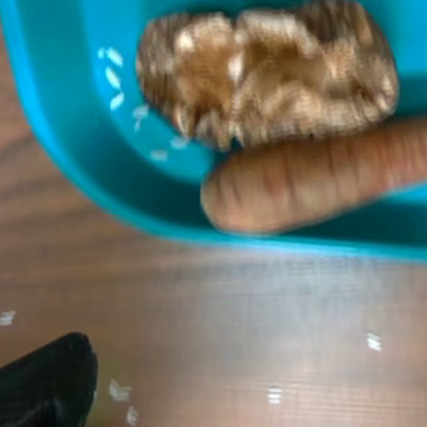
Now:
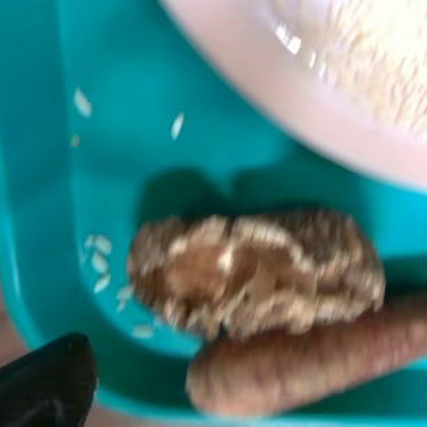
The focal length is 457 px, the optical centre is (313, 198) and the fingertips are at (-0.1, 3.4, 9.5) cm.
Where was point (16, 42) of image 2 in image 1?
out of view
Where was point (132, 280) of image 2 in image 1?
[140, 81]
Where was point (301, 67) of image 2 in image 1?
out of view
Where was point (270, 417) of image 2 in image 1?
[283, 232]
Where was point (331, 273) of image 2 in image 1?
[341, 71]
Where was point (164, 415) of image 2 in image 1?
[183, 232]
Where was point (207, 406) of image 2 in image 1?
[219, 213]
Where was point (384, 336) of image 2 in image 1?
[396, 144]
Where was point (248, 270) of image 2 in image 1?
[257, 69]
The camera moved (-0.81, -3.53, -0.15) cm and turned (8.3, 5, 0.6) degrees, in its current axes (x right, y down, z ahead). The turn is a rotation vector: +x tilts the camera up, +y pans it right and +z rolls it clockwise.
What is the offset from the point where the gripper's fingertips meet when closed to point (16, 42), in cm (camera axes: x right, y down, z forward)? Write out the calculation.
Same point in image 1: out of view, so can't triangulate
Estimated depth ≈ 10.5 cm
Right of the camera = (x - centre x) * depth / focal length = (16 - 313) * 10.5 / 457 = -6.8 cm
Down from the camera = (y - centre y) * depth / focal length = (42 - 198) * 10.5 / 457 = -3.6 cm
From the fingertips = (right, down, depth) - fingertips = (-6.8, -3.6, 10.5) - (-0.1, 3.4, 9.5) = (-6.7, -7.0, 1.0) cm
Between the fingers? no
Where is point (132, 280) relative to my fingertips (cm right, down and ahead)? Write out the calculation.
Same point in image 1: (140, 81)
Lens distortion: small
Without the rotation = (140, 81) rotated by (-8.3, -5, -0.6) degrees = (97, 149)
Disparity in y = 149 - 280 = -131 px
Pixels from centre = 149 - 198 = -49 px
Depth = (focal length * move down - pixels from centre * move ahead) / disparity = (457 * (-3.53) - (-49) * (-0.15)) / (-131) = (-1613.21 - 7.35) / (-131) = -1620.56 / (-131) = 12.4 cm
Right of the camera = (x - centre x) * depth / focal length = (132 - 313) * 12.4 / 457 = -4.9 cm
Down from the camera = (y - centre y) * depth / focal length = (280 - 198) * 12.4 / 457 = 2.2 cm
From the fingertips = (right, down, depth) - fingertips = (-4.9, 2.2, 12.4) - (-0.1, 3.4, 9.5) = (-4.8, -1.2, 2.9) cm
Between the fingers? no
